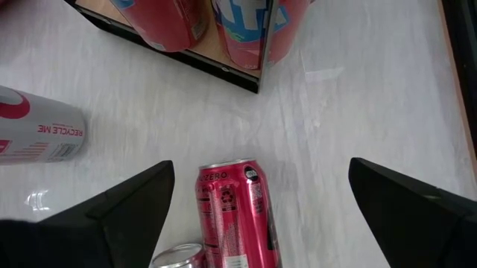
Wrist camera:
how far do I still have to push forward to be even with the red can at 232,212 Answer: 56 millimetres.
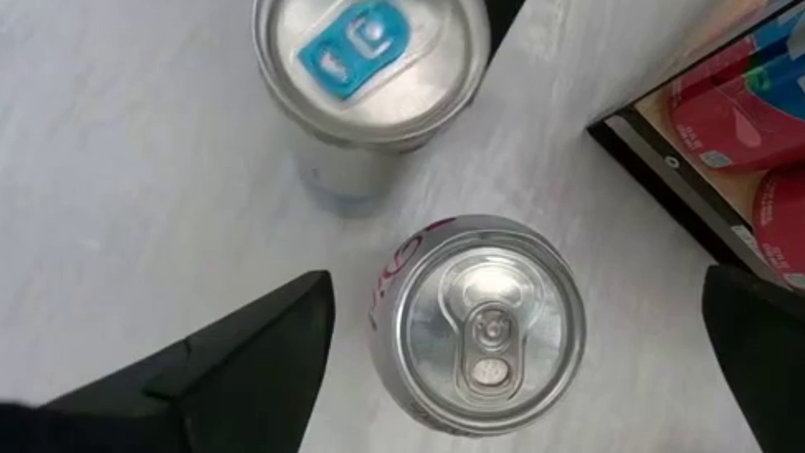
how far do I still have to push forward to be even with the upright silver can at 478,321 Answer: 29 millimetres.
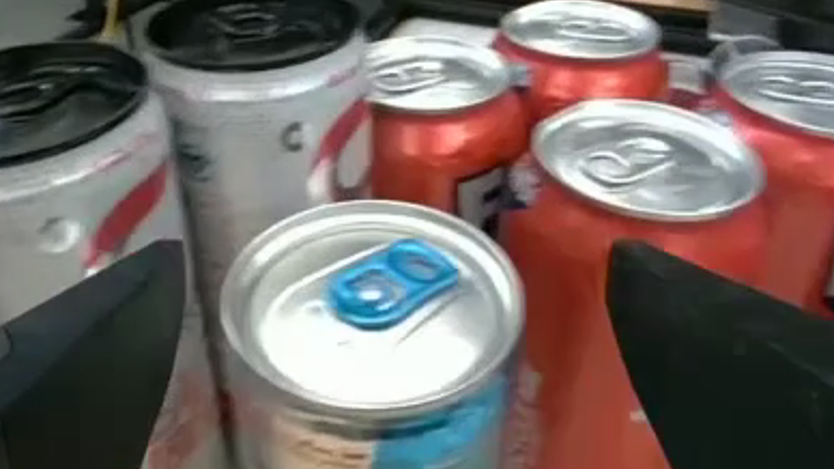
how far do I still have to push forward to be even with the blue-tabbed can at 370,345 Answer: 8 millimetres.
